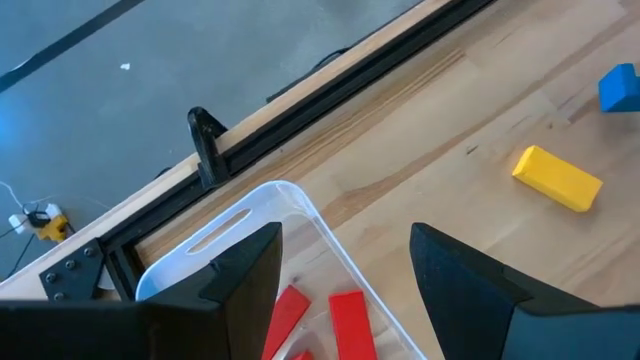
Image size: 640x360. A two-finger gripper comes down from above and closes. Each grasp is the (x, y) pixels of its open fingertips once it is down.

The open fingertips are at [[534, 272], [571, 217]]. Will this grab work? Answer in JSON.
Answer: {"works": false, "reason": "misses"}

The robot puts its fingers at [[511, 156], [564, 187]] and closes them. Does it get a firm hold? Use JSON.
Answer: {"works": false, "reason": "finger_hits_object"}

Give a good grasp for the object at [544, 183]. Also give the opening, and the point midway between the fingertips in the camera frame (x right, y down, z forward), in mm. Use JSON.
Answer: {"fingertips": [[536, 203], [566, 156]], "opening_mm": 52, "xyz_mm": [201, -3, 282]}

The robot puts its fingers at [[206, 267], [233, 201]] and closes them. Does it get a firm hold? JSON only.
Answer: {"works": false, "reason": "slips"}

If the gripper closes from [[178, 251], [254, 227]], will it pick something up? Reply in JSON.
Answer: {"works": false, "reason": "finger_hits_object"}

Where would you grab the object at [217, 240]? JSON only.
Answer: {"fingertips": [[234, 197], [243, 238]]}

